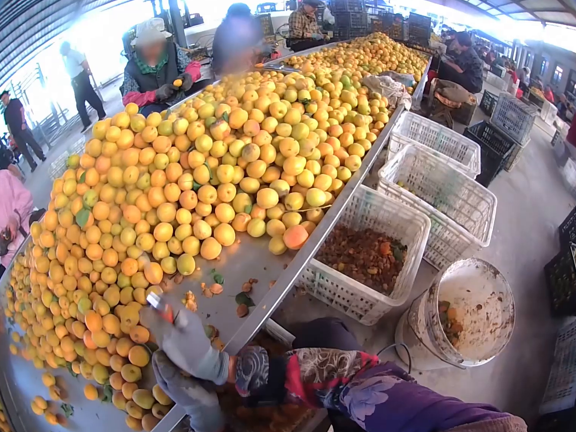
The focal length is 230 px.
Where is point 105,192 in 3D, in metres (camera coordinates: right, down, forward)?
(-0.464, -0.060, 0.457)

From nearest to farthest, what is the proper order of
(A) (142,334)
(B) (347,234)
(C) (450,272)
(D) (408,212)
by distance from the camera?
(A) (142,334) → (C) (450,272) → (D) (408,212) → (B) (347,234)

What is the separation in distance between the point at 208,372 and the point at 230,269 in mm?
276

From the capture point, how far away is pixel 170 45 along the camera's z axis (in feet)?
3.450

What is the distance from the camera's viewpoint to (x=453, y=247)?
2.463ft

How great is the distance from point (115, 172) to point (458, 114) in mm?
2560

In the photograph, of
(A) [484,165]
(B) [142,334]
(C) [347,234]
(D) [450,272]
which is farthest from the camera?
(A) [484,165]

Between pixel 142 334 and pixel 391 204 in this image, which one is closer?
pixel 142 334

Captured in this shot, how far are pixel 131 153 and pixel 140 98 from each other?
931 millimetres

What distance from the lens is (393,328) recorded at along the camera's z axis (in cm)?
73.3

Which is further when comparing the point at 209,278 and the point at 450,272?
the point at 450,272

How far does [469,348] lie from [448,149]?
1171 millimetres

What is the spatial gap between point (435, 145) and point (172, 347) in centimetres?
159.9

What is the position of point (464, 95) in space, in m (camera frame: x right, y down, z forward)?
(1.528, -1.052, 1.386)

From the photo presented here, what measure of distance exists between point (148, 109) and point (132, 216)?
1.149m

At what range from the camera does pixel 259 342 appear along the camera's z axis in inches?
28.42

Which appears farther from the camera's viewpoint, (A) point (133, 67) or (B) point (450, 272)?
(A) point (133, 67)

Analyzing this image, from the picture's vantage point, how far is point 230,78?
1.281 meters

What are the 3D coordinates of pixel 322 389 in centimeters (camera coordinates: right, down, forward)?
(4.5, 22.9, 24.2)

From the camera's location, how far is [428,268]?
0.883 meters

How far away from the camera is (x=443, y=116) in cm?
160.0

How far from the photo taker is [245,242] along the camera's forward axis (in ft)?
1.782

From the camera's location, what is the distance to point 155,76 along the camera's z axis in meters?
1.082
